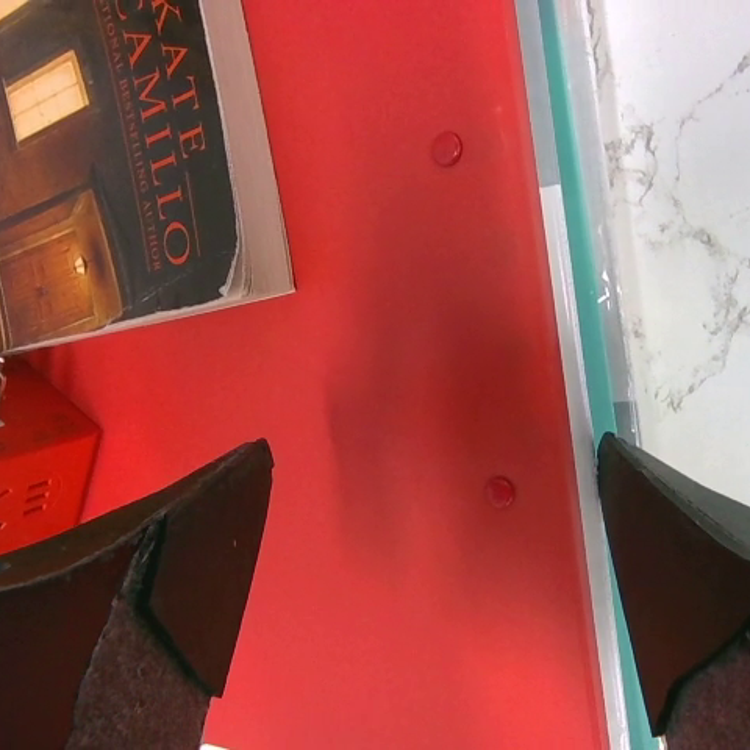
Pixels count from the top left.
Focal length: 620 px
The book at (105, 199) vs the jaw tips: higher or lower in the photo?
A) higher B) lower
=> A)
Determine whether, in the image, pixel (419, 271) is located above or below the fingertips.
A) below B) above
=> B)
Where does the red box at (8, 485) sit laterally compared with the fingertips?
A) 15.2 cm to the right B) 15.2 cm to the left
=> B)
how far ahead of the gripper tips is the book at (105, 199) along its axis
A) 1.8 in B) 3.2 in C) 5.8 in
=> B)
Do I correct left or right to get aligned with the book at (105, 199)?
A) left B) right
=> A)
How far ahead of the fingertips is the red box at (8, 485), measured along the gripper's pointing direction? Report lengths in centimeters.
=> 2.8 cm
